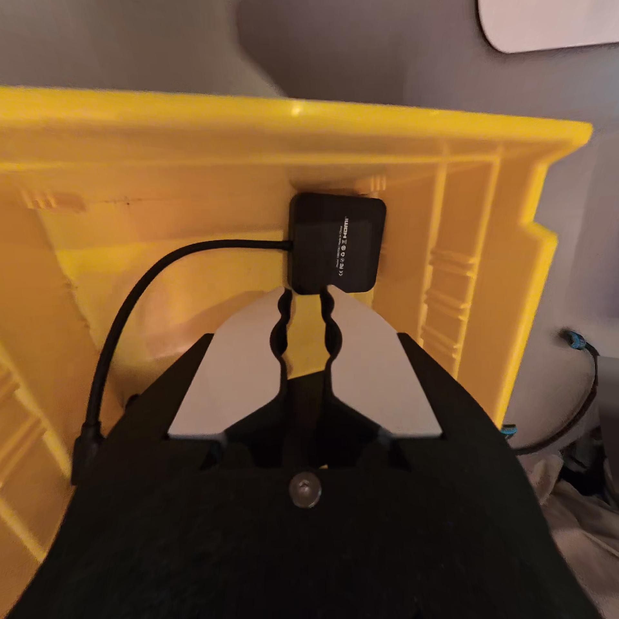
The distance between the lens and point (120,320) is 126 millimeters.
Of point (428,126) and point (94,50), the one farther from the camera is point (94,50).
Between point (268,244) and point (310,163), the one more in the foreground is point (310,163).
Of point (0,398) and point (449,107), the lower depth value goes to point (0,398).
The segment joining point (120,320) and point (310,163) has a length of 113 millimeters.
Taking depth into account, point (428,126) and point (0,398) are 170 millimeters apart.
